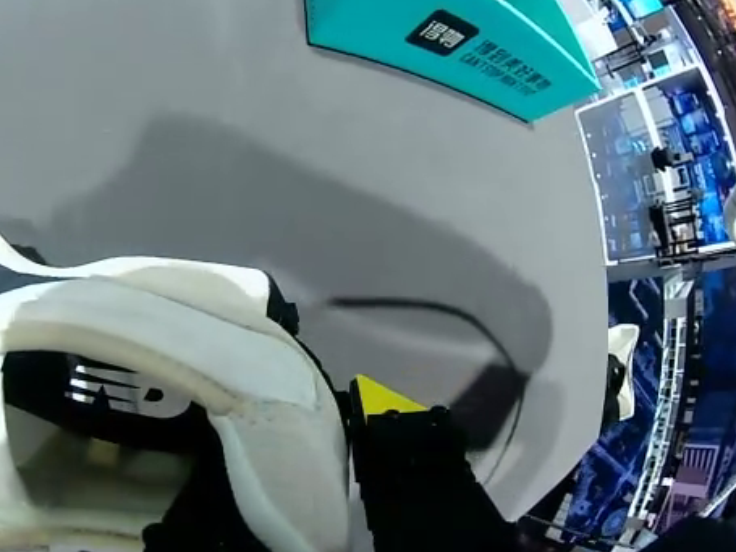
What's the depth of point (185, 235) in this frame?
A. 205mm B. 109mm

A. 205mm

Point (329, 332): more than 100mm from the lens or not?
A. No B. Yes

B. Yes

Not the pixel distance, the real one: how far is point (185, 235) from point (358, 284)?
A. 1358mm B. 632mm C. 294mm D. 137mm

D. 137mm

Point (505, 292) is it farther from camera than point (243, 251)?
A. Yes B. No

A. Yes

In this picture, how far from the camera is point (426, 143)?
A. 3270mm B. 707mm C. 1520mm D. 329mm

D. 329mm

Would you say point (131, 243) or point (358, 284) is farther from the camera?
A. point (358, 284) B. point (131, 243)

A. point (358, 284)

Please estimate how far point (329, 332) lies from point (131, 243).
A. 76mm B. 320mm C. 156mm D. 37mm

C. 156mm

